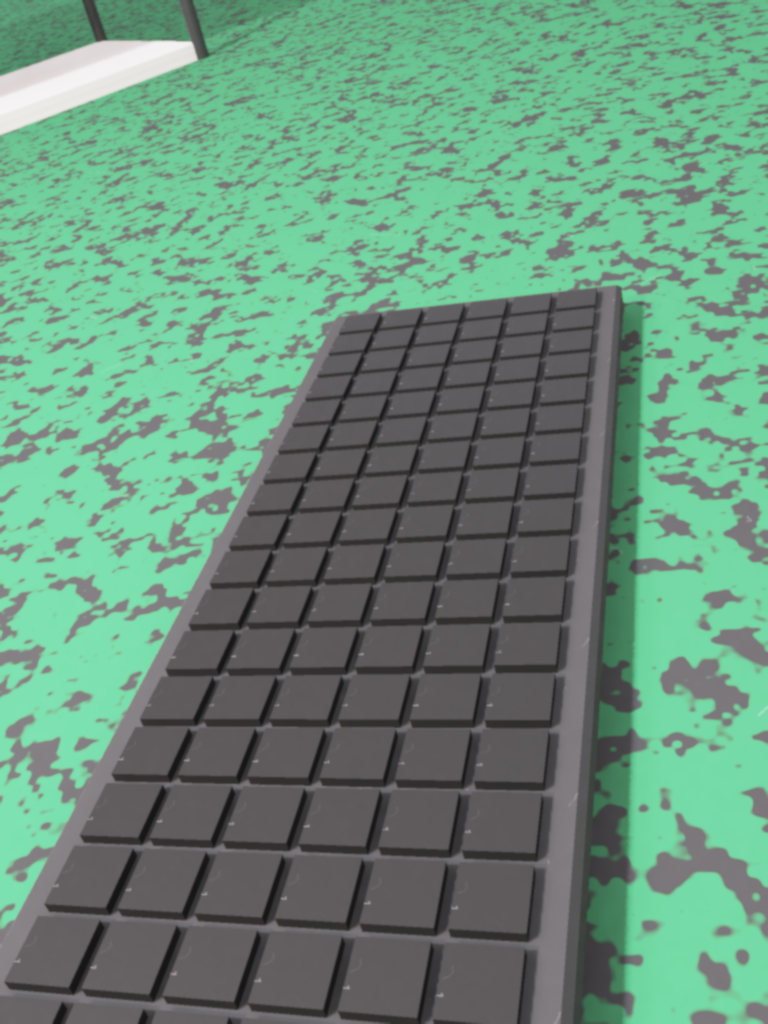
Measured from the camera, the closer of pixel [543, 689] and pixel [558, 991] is pixel [558, 991].
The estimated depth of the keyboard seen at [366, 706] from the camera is 27.2 centimeters.
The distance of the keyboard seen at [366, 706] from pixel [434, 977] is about 7.6 centimeters.
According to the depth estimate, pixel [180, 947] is 22.8 centimeters from the camera.
